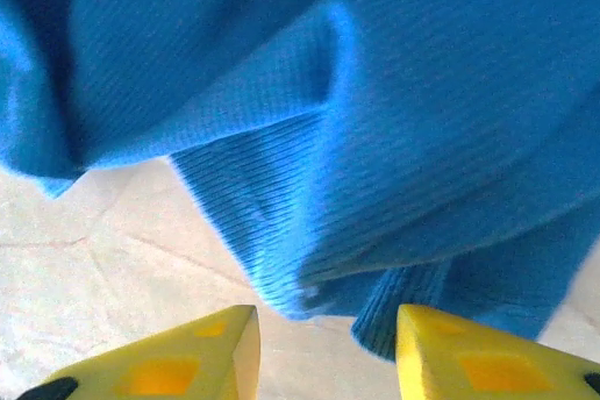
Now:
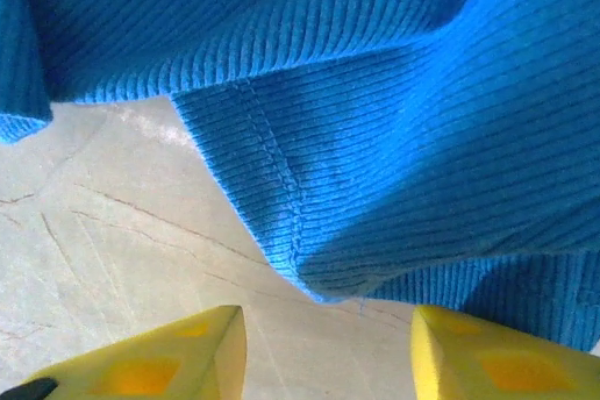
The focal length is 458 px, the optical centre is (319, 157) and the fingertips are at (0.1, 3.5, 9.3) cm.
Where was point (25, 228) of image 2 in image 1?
[81, 264]
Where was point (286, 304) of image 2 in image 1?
[274, 322]
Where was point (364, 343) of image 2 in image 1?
[341, 355]
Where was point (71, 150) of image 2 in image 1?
[108, 203]
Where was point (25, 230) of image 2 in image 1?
[81, 266]
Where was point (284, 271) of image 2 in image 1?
[265, 294]
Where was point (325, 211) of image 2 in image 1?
[284, 241]
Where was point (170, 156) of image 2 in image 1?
[176, 204]
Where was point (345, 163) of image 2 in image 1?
[295, 203]
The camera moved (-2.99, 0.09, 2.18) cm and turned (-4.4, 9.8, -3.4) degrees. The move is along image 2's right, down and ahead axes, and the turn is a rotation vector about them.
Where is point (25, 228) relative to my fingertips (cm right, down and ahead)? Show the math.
Match in image 1: (81, 264)
Lens distortion: small
With the camera's turn undone = (81, 264) rotated by (4.4, -9.8, 3.4) degrees = (-30, 219)
Shift in x = -30 − 25 = -55 px
Pixels from centre = -30 − 319 = -349 px
Depth = (focal length × move right − pixels from centre × move ahead) / shift = (458 × (-2.99) − (-349) × 2.18) / (-55) = (-1369.42 − (-760.82)) / (-55) = -608.6 / (-55) = 11.1 cm
Right of the camera = (x − centre x) × depth / focal length = (25 − 319) × 11.1 / 458 = -7.1 cm
Down from the camera = (y − centre y) × depth / focal length = (228 − 157) × 11.1 / 458 = 1.7 cm
Offset = (right, down, depth) − fingertips = (-7.1, 1.7, 11.1) − (0.1, 3.5, 9.3) = (-7.2, -1.8, 1.8) cm
Would the fingertips close on that exact spot? no
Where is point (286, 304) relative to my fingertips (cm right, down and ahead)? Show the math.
Match in image 1: (274, 322)
Lens distortion: small
With the camera's turn undone = (274, 322) rotated by (4.4, -9.8, 3.4) degrees = (186, 283)
Shift in x = 186 − 286 = -100 px
Pixels from centre = 186 − 319 = -133 px
Depth = (focal length × move right − pixels from centre × move ahead) / shift = (458 × (-2.99) − (-133) × 2.18) / (-100) = (-1369.42 − (-289.94)) / (-100) = -1079.48 / (-100) = 10.8 cm
Right of the camera = (x − centre x) × depth / focal length = (286 − 319) × 10.8 / 458 = -0.8 cm
Down from the camera = (y − centre y) × depth / focal length = (304 − 157) × 10.8 / 458 = 3.5 cm
Offset = (right, down, depth) − fingertips = (-0.8, 3.5, 10.8) − (0.1, 3.5, 9.3) = (-0.9, 0.0, 1.5) cm
Would the fingertips close on that exact spot? maybe
